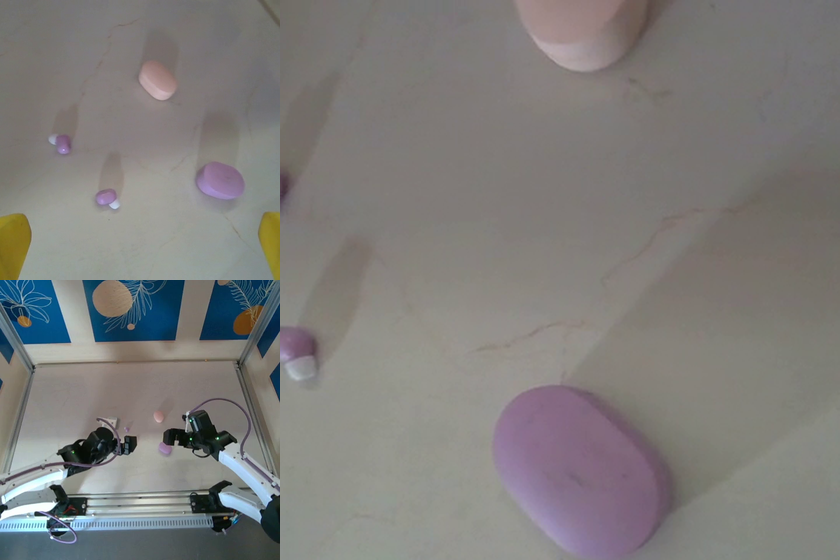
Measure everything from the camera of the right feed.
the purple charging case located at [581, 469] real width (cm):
5.8
